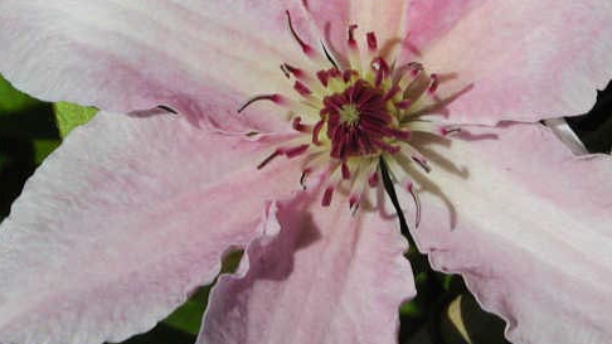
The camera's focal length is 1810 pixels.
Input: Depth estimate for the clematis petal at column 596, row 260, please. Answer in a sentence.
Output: The camera is separated from the clematis petal at column 596, row 260 by 25.8 cm.
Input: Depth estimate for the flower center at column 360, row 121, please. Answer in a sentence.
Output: The camera is separated from the flower center at column 360, row 121 by 28.1 cm.
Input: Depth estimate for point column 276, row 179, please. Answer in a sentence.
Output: The camera is separated from point column 276, row 179 by 27.8 cm.
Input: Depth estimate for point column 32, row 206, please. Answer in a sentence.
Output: The camera is separated from point column 32, row 206 by 25.8 cm.
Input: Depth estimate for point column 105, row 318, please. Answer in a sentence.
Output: The camera is separated from point column 105, row 318 by 25.6 cm.
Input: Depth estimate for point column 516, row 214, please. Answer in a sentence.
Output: The camera is separated from point column 516, row 214 by 26.7 cm.
